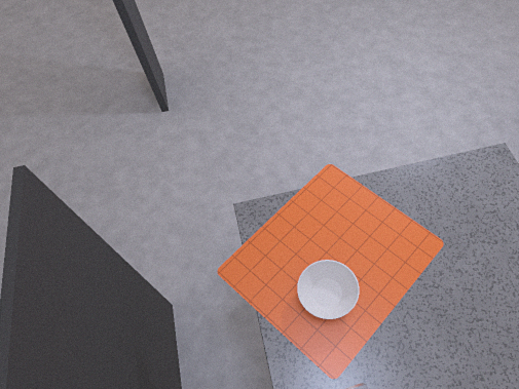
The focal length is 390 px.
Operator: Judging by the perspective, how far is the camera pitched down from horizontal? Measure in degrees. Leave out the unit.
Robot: 57
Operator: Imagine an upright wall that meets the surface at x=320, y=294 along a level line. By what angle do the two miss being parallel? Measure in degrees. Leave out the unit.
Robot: 90
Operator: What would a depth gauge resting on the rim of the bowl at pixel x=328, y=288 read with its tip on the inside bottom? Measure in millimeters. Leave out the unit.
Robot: 30
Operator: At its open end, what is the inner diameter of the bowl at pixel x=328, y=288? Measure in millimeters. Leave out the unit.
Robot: 129
